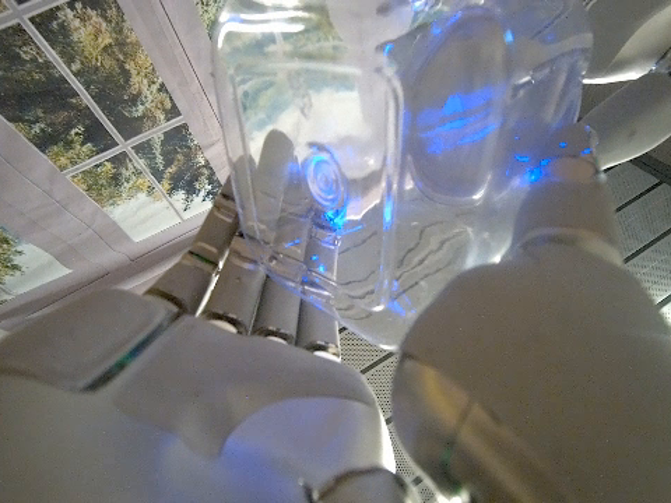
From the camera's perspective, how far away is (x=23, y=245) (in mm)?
581

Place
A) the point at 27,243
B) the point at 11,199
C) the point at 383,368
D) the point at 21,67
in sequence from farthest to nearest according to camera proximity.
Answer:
1. the point at 383,368
2. the point at 27,243
3. the point at 11,199
4. the point at 21,67

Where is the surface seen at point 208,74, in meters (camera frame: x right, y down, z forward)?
(-0.221, -0.282, 0.542)

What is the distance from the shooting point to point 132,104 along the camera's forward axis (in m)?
0.52

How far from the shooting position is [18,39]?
0.41 metres

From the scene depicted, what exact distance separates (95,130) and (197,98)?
0.576ft

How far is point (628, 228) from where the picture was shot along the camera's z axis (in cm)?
149.2

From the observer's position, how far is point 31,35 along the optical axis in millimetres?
410

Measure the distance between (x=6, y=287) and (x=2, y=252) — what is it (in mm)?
100

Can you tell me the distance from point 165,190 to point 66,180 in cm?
16.2

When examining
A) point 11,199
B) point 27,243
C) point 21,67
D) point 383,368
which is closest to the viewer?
point 21,67

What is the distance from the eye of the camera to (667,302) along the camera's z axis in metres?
1.29

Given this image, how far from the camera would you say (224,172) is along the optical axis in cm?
68.0

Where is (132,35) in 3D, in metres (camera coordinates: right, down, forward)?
(-0.304, -0.296, 0.461)

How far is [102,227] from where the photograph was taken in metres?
0.63

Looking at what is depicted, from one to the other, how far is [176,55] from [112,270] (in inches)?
18.96

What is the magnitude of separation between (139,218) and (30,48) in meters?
0.31

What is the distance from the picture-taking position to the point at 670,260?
138.7cm

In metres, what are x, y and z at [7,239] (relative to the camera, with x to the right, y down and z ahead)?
(-0.619, -0.020, 0.562)

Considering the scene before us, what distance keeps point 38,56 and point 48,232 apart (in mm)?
310

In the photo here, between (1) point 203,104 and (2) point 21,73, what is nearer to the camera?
(2) point 21,73

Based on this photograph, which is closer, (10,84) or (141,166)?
(10,84)
